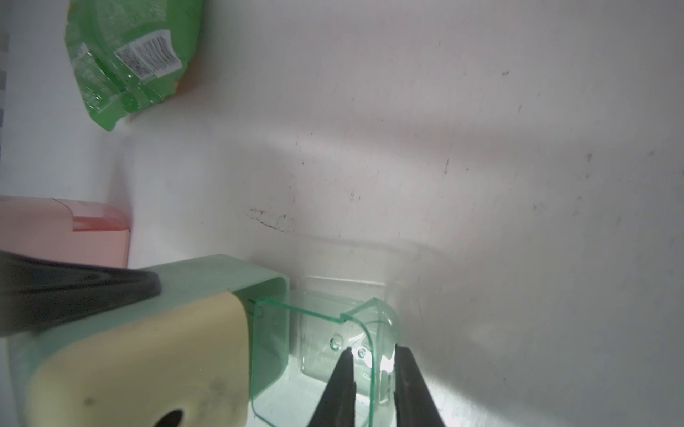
The distance from the camera to the sharpener at x=148, y=351 comes out to 74 mm.
The distance from the camera to the spot at x=153, y=313 comes out to 83 mm.
The distance from the camera to the spot at x=201, y=29 comes out to 168 mm.
The distance from the camera to the spot at x=240, y=99 comes out to 153 mm.
